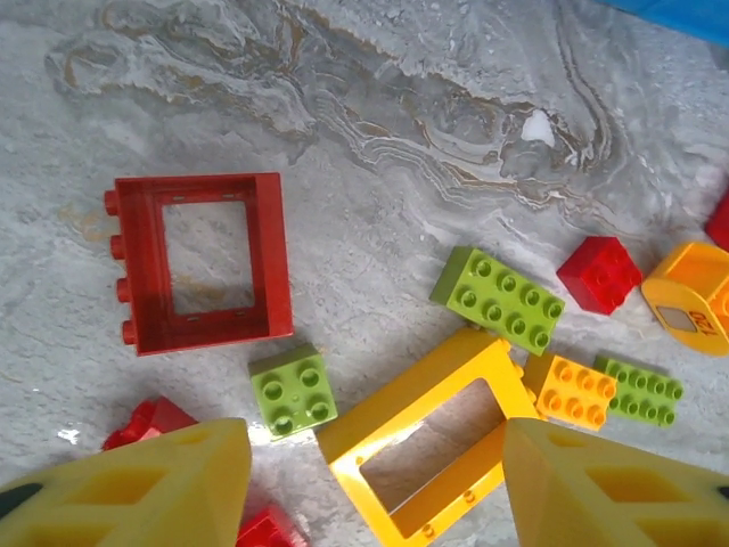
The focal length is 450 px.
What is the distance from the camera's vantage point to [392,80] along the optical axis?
8.37 inches

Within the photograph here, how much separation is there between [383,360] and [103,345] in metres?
0.126

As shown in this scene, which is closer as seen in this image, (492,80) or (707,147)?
(492,80)

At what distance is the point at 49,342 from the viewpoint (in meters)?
0.179

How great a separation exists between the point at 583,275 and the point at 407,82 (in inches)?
5.32

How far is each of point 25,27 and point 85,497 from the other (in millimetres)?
186

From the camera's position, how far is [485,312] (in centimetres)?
21.6

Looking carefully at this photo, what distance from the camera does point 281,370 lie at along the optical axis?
0.625 ft

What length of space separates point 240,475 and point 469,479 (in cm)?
16.0

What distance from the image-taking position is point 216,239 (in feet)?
0.641

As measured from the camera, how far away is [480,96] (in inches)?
8.96

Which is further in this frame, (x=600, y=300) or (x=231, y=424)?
(x=600, y=300)

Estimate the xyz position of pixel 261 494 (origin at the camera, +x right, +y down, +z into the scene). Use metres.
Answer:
(-0.052, 0.105, 0.212)

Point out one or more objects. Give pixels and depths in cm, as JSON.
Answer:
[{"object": "orange four-stud brick", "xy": [570, 390], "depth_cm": 23.9}, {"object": "lime green eight-stud brick", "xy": [499, 299], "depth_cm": 22.0}, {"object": "lime green four-stud square brick", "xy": [294, 390], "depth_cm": 19.3}, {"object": "flat lime green strip", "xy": [639, 390], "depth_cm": 26.6}, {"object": "small red cube brick", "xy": [599, 274], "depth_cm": 23.8}]

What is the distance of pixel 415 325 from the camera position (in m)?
0.229

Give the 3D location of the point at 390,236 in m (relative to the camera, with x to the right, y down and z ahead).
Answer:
(0.010, -0.018, 0.220)

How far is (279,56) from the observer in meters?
0.196

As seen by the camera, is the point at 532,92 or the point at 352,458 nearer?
the point at 352,458
